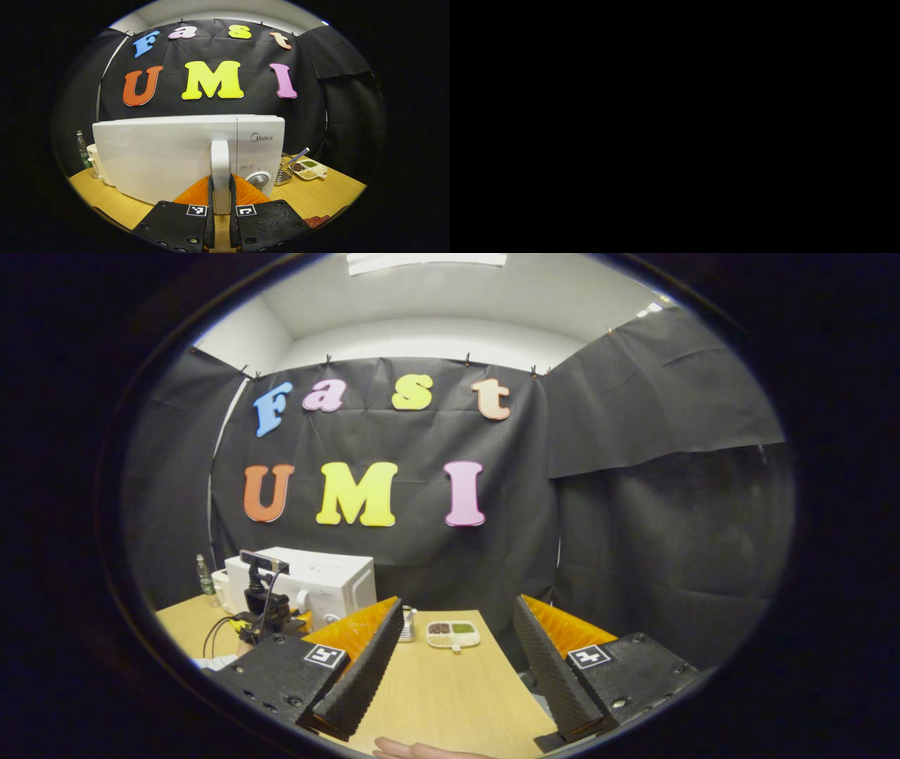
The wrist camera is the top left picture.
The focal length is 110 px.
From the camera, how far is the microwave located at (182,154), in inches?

About 5.3 inches

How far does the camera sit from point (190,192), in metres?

About 0.089 metres

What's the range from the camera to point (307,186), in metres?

About 0.224 metres

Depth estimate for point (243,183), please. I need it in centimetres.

About 10.9 centimetres

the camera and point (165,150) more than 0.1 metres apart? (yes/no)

Yes

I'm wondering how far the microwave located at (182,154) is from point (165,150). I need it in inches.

About 1.0 inches

